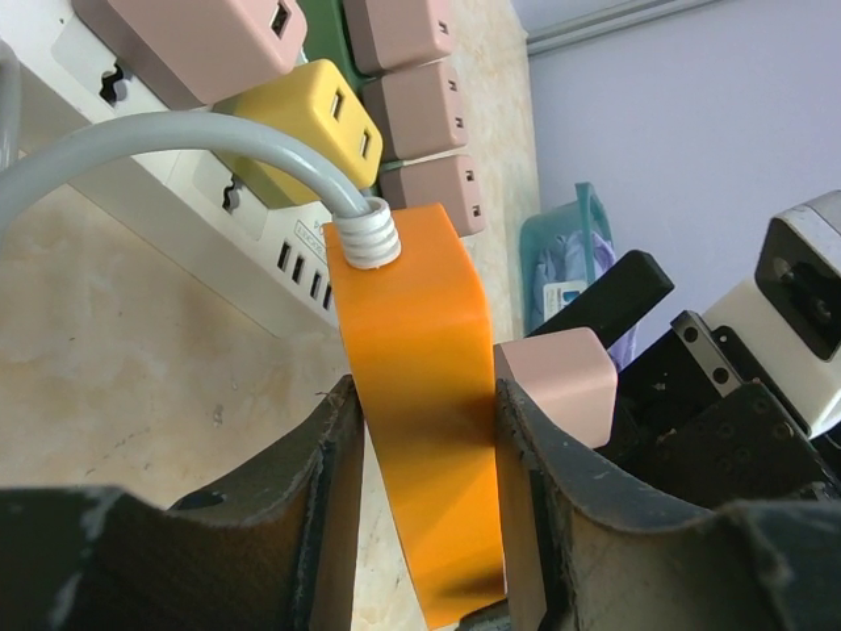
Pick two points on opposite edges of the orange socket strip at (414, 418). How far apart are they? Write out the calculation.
Actual span ≈ 2.9 cm
Endpoints: (369, 429), (494, 401)
Span in the image = √((494 − 369)² + (429 − 401)²) = 128 px
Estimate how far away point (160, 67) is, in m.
0.160
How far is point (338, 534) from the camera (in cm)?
10.1
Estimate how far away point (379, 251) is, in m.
0.121
